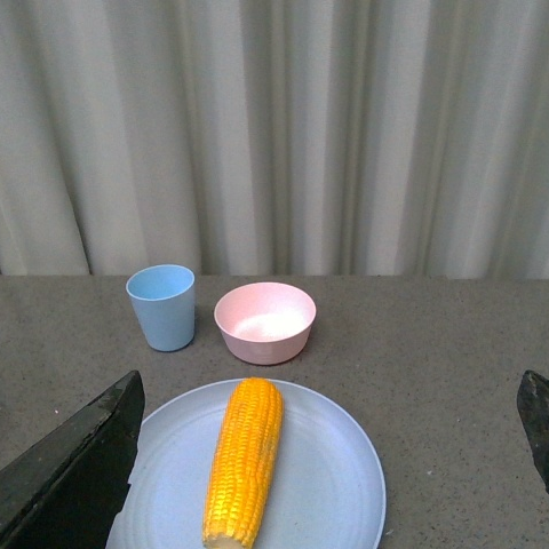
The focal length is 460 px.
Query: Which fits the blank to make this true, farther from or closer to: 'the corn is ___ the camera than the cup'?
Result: closer to
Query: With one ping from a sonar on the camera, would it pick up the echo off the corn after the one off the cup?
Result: no
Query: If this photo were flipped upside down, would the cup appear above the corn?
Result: no
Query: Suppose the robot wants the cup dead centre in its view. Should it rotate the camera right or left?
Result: left
